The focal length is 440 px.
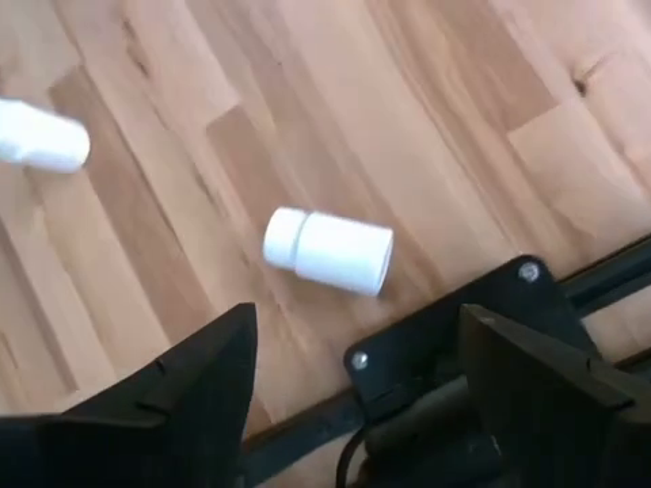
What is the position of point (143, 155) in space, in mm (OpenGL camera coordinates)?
(-134, 65, -323)

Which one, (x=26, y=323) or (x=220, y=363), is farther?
(x=26, y=323)

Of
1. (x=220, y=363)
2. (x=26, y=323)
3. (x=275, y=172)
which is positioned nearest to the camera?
(x=220, y=363)

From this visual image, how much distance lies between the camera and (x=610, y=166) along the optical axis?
25.3cm

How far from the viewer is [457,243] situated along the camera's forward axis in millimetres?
273

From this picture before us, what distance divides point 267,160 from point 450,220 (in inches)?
5.01

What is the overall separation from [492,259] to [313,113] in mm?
148

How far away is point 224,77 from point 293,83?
5.1 centimetres

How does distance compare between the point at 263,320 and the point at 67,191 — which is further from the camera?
the point at 67,191

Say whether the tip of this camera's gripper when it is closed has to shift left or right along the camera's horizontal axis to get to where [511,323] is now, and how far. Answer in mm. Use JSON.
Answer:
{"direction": "right", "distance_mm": 28}

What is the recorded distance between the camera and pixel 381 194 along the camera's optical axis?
283mm

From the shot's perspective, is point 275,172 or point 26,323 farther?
point 26,323

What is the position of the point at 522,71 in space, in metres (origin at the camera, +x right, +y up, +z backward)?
(0.118, 0.103, -0.262)

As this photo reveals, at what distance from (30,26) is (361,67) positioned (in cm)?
26.8

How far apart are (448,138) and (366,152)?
51 millimetres

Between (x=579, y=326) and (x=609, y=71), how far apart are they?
0.483 feet

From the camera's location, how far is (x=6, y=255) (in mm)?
356

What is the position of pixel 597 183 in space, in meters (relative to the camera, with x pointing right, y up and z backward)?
(0.158, 0.035, -0.255)

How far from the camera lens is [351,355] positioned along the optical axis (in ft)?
0.85

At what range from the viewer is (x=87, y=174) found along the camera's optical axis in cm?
33.4

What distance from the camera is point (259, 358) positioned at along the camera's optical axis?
30.5 cm

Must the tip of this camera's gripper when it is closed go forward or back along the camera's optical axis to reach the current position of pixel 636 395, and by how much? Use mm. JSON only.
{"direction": "back", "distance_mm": 46}

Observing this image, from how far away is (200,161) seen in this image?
12.30 inches

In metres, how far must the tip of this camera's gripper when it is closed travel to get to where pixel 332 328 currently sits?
0.18

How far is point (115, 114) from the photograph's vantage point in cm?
32.7

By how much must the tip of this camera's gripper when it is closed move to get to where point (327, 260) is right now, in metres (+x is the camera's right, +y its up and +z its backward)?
(-0.009, 0.009, -0.138)

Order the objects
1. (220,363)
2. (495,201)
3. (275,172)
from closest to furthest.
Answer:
(220,363)
(495,201)
(275,172)
